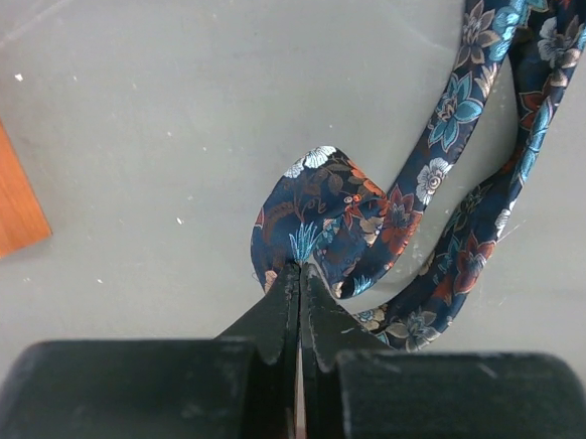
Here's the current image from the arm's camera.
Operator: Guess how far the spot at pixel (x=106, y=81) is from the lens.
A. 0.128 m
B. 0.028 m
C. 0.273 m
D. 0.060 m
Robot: C
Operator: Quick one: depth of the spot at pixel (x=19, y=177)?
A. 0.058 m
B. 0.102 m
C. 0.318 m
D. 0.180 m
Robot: C
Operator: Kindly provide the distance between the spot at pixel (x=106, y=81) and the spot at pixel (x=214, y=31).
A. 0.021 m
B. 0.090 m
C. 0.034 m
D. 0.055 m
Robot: B
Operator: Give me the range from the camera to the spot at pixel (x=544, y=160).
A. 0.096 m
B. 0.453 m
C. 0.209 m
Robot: C
